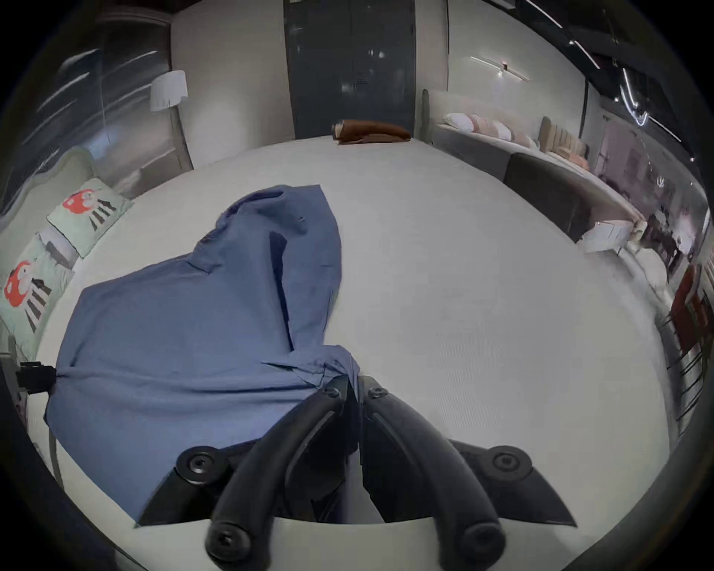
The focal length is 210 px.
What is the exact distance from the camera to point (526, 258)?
0.21 meters

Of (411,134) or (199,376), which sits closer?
(199,376)

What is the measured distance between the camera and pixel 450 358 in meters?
0.14

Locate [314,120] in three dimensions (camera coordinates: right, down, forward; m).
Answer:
(-0.498, -1.920, 1.926)

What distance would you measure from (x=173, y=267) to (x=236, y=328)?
0.16 meters

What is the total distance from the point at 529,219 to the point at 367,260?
0.32 metres

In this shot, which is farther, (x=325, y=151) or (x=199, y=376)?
(x=325, y=151)

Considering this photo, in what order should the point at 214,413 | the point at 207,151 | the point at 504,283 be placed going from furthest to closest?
the point at 207,151, the point at 504,283, the point at 214,413

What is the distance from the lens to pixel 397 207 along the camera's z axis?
0.927ft

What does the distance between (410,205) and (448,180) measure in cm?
17.2

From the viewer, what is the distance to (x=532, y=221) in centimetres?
27.6

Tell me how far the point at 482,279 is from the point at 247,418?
0.738ft

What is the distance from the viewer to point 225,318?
147 mm

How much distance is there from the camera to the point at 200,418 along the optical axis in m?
0.09

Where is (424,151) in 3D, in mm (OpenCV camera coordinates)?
(215, -429, 564)

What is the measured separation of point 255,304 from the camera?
0.493ft

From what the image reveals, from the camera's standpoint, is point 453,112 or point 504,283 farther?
point 453,112

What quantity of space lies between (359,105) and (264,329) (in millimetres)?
2772

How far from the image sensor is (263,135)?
1891mm

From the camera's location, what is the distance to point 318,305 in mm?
159

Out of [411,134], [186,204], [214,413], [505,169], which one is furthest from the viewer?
[411,134]

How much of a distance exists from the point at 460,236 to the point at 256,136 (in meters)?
2.68

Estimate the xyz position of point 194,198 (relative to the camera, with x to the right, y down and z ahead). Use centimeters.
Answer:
(-41.5, -22.5, 40.6)
